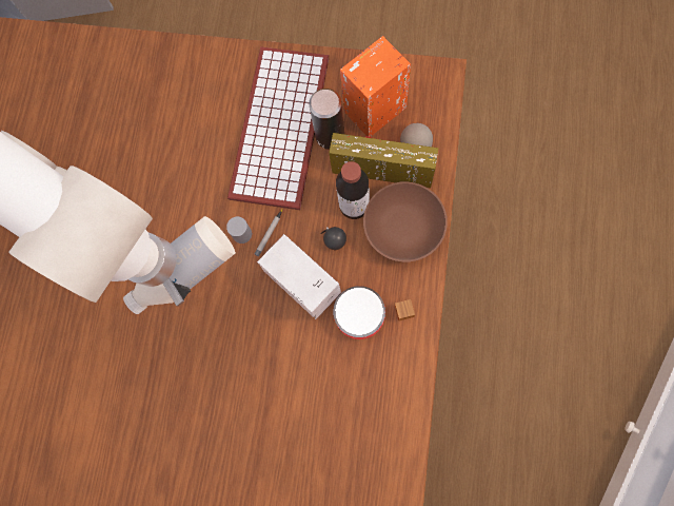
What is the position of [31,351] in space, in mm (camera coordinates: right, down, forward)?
(-522, 168, 1130)

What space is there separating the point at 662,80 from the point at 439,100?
1.097 meters

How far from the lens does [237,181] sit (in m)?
1.167

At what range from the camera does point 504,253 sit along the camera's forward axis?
1846 mm

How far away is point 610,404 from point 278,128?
3.806ft

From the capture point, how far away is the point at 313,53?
1.227 meters

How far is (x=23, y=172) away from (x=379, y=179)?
2.132 ft

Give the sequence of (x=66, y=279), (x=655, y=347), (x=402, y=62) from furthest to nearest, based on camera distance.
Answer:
(x=655, y=347) > (x=402, y=62) > (x=66, y=279)

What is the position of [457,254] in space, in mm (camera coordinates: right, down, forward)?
(337, 4, 1853)

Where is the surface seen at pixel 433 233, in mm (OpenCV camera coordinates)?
(164, -33, 1126)

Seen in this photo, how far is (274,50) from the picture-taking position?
1.232 m

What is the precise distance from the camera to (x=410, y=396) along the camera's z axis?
1.076 metres

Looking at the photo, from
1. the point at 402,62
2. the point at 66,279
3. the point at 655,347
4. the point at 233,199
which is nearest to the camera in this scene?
the point at 66,279

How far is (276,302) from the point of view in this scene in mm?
1127

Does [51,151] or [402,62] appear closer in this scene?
[402,62]

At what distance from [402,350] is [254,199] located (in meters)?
0.365

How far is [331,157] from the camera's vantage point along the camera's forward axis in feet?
3.634

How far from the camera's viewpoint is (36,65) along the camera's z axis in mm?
1268

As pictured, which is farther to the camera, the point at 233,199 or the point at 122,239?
the point at 233,199

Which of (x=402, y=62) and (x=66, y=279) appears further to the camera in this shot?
(x=402, y=62)

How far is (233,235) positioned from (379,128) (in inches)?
12.86

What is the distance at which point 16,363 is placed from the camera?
3.696 ft

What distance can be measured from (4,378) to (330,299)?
0.568m
